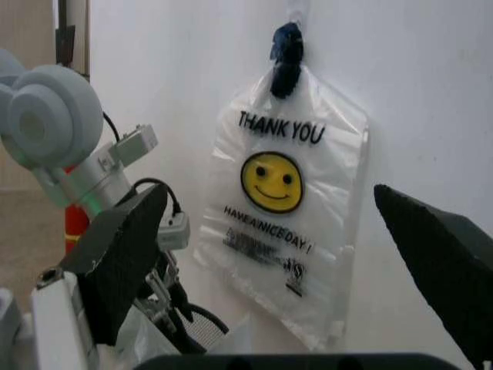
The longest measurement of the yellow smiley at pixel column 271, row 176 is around one hundred twenty-four millimetres.
